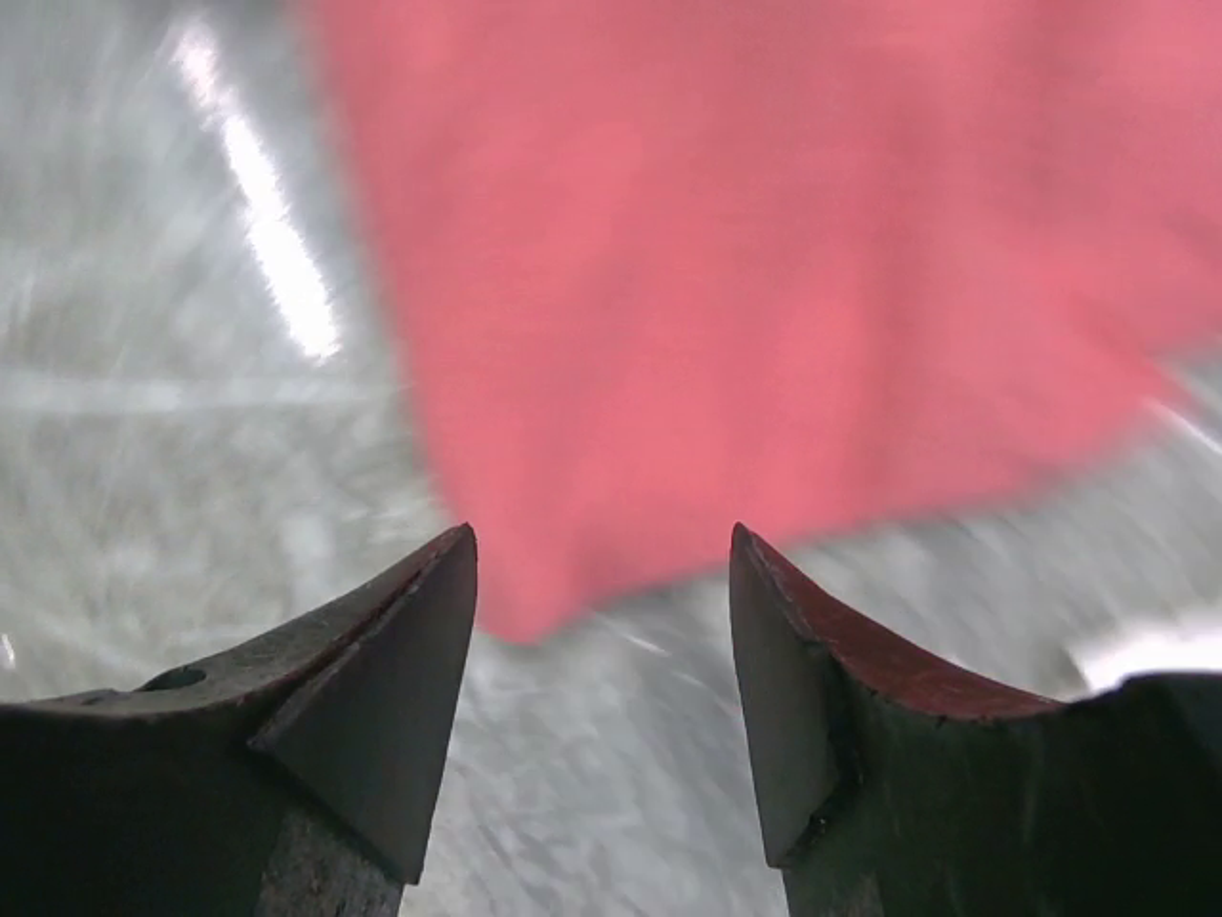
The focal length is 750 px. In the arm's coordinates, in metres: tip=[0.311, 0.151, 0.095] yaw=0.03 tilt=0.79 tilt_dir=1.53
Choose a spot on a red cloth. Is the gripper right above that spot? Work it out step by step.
Red cloth: at (804, 268)
Spot straight below the gripper: (594, 491)
Offset right in the picture ≈ 0.063 m
Offset up in the picture ≈ 0.066 m
Picture right, in the arm's axes = (cos(yaw), sin(yaw)) = (cos(0.03), sin(0.03)) = (1.000, 0.030)
Picture up, in the arm's axes = (-sin(yaw), cos(yaw)) = (-0.030, 1.000)
Move = offset right × picture right + offset up × picture up = 0.063 × (1.000, 0.030) + 0.066 × (-0.030, 1.000) = (0.061, 0.068) m
New position = tip + move = (0.311, 0.151) + (0.061, 0.068) = (0.372, 0.219) m
Distance to move = √(0.061² + 0.068²) = 0.091 m
Lined up (within 0.02 m)? 0.091 ≥ 0.02, so no
